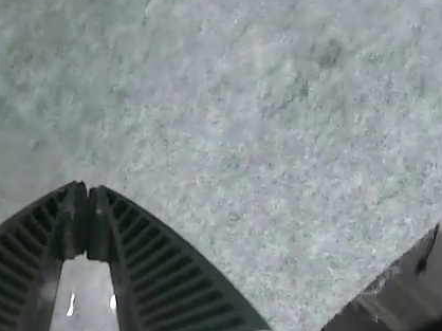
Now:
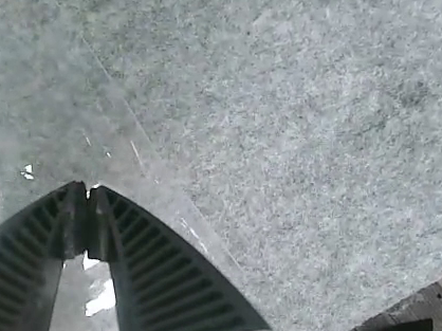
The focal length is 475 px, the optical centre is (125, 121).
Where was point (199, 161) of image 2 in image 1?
[125, 163]
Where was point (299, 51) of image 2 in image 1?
[201, 30]
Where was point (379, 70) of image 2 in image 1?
[286, 34]
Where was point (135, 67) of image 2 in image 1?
[39, 76]
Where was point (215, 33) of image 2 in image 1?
[111, 27]
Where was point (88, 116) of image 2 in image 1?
[2, 136]
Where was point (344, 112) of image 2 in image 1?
[261, 86]
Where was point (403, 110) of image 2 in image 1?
[322, 73]
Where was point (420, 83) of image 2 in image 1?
[332, 41]
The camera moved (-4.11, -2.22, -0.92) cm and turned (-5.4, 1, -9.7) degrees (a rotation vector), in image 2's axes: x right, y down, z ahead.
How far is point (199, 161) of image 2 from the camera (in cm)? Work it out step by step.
Same point in image 1: (125, 163)
Lens distortion: small
With the camera's turn undone = (125, 163) rotated by (5.4, -1, 9.7) degrees = (113, 117)
Shift in x = 113 − 199 = -86 px
Pixels from centre = 113 − 125 = -12 px
Depth = (focal length × move right − pixels from centre × move ahead) ÷ shift = (475 × (-4.11) − (-12) × (-0.92)) ÷ (-86) = (-1952.25 − 11.04) ÷ (-86) = -1963.29 ÷ (-86) = 22.8 cm
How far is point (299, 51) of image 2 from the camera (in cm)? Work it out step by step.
Same point in image 1: (201, 30)
Lens distortion: small
With the camera's turn undone = (201, 30) rotated by (5.4, -1, 9.7) degrees = (212, -3)
Shift in x = 212 − 299 = -87 px
Pixels from centre = 212 − 125 = 87 px
Depth = (focal length × move right − pixels from centre × move ahead) ÷ shift = (475 × (-4.11) − 87 × (-0.92)) ÷ (-87) = (-1952.25 − (-80.04)) ÷ (-87) = -1872.21 ÷ (-87) = 21.5 cm
